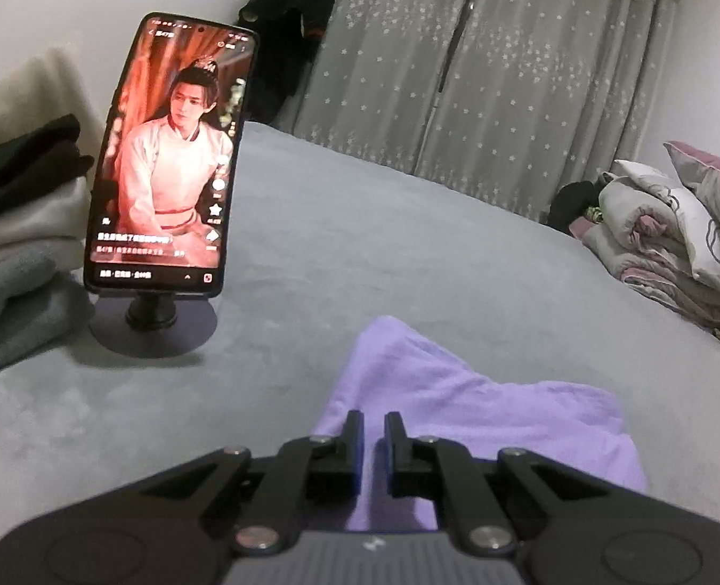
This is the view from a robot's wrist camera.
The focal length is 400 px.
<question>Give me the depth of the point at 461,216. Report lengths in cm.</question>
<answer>89.3 cm</answer>
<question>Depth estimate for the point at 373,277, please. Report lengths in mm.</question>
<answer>376 mm</answer>
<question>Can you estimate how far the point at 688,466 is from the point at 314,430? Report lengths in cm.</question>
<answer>30.2 cm</answer>
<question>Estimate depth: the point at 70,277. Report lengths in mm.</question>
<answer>179 mm</answer>
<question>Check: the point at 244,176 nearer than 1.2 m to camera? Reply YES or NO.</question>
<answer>YES</answer>
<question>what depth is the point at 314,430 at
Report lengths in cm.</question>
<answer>17.2 cm</answer>
